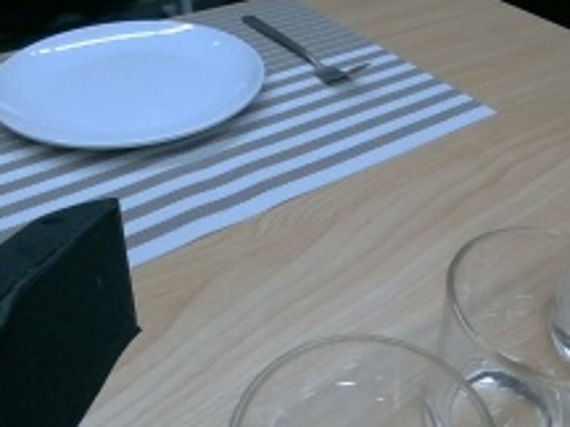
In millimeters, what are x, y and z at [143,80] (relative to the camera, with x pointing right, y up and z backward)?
(-111, 106, -481)

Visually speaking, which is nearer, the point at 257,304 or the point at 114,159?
the point at 257,304

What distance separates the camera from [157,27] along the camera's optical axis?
21.28 inches

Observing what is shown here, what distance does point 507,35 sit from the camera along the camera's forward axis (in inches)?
22.95

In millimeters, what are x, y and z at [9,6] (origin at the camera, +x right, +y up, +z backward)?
(-963, 728, -2181)

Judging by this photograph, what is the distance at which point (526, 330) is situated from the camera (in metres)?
0.25

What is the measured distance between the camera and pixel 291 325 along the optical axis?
0.960ft

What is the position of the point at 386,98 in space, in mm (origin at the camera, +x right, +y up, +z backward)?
(85, 95, -475)

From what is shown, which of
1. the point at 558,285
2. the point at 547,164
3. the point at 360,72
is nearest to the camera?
the point at 558,285

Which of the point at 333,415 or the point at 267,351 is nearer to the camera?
the point at 333,415

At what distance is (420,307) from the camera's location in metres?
0.30

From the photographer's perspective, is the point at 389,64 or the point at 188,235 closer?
the point at 188,235

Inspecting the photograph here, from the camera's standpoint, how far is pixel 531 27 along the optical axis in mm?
600

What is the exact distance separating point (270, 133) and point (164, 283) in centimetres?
16.1

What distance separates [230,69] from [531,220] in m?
0.27

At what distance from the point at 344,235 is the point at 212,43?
25.9 centimetres

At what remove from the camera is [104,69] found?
1.616 feet

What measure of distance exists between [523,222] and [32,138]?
32.7 centimetres

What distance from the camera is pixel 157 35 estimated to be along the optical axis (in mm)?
534

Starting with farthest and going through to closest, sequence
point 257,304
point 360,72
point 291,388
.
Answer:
point 360,72, point 257,304, point 291,388

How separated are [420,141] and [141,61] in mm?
244

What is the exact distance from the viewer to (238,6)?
62.7cm

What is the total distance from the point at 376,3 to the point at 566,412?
55.4 cm
